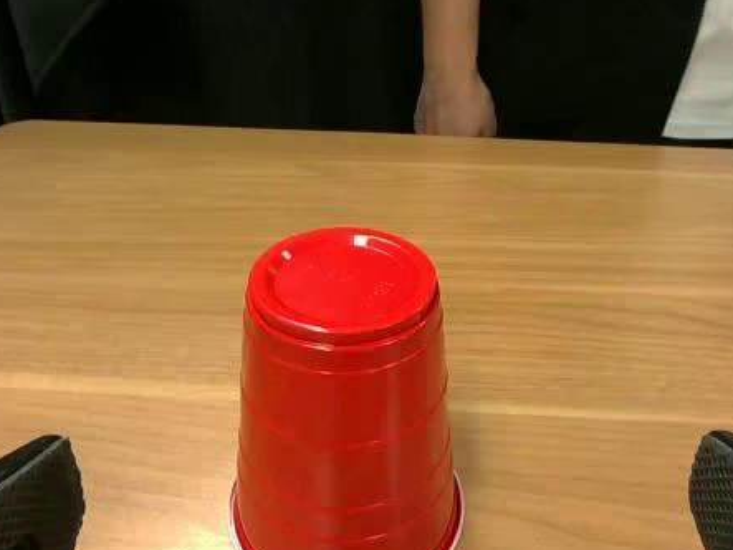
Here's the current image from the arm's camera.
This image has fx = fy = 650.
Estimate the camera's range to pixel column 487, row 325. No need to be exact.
It's roughly 37 centimetres from the lens.
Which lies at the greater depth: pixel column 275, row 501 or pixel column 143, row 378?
Farther: pixel column 143, row 378
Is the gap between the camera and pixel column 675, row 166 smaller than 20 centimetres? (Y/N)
N
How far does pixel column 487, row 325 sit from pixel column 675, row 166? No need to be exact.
approx 30 centimetres
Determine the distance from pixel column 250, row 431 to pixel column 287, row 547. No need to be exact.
4 centimetres or so.
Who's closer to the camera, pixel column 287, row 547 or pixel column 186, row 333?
Pretty sure it's pixel column 287, row 547.
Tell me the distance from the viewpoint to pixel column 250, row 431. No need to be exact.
Its depth is about 21 centimetres.
